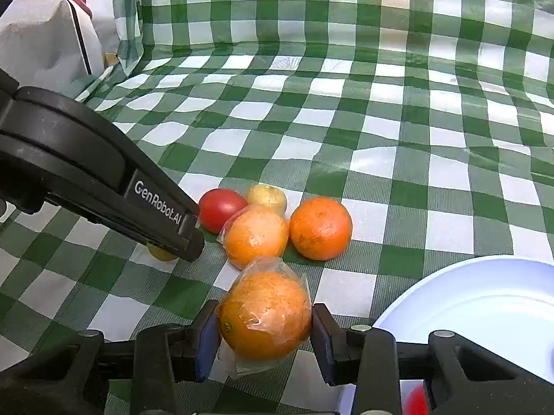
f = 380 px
If a printer prints this photo starting from its bottom edge, which of the plastic-wrapped orange at (265, 313) or the small yellow fruit at (265, 195) gets printed first?
=> the plastic-wrapped orange
If the camera rolled a full turn around its lens axis, which side of the image would the light blue plate at (527, 310) be on, left or right?
=> right
